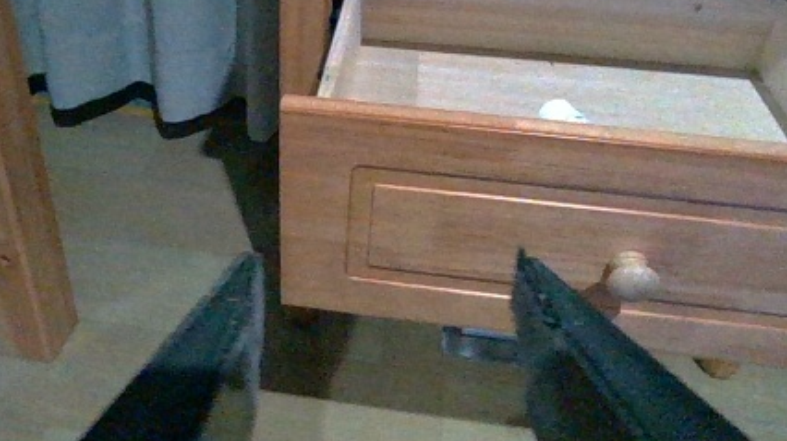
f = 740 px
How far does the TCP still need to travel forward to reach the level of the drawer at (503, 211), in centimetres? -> Counting only the direction the gripper points, the drawer at (503, 211) is ahead of the jaw tips by 23.0 cm.
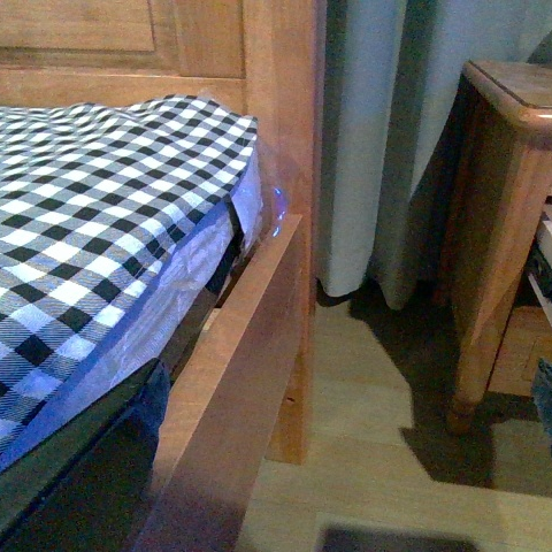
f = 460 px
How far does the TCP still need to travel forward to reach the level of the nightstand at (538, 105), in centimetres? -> Counting only the direction the gripper points, the nightstand at (538, 105) is ahead of the jaw tips by 38.8 cm.
